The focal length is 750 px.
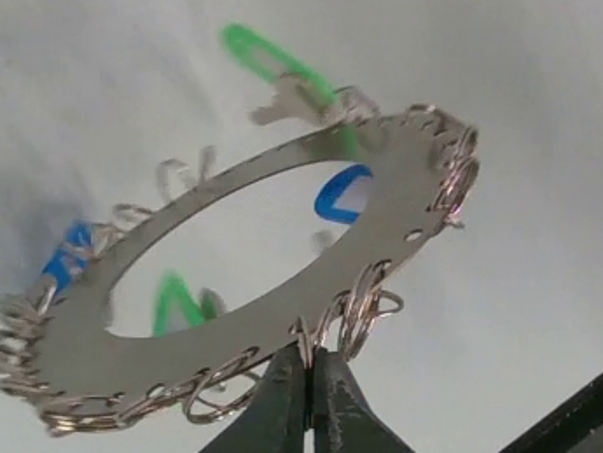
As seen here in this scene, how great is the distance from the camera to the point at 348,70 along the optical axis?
35.5cm

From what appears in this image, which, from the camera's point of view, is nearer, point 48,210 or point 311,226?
point 48,210

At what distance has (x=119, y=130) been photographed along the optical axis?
32.1 centimetres

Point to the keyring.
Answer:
(151,329)

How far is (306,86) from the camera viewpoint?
348mm

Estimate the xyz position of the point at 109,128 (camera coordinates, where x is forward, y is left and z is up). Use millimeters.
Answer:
(319, 80, 40)

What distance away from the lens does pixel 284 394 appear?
0.113 m

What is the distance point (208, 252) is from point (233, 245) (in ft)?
0.039

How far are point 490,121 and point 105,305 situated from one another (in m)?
0.211

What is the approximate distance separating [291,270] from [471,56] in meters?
0.139

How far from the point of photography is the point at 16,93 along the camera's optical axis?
0.304 metres

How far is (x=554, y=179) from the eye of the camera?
40.7cm

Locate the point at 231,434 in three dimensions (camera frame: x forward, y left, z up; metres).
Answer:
(0.096, 0.009, -0.027)

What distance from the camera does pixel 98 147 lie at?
1.045 ft

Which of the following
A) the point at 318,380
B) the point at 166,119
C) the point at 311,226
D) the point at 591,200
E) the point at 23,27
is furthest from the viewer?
the point at 591,200

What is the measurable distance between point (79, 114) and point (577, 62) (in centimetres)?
25.7

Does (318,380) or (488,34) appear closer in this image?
(318,380)

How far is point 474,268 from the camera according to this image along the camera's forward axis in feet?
1.301
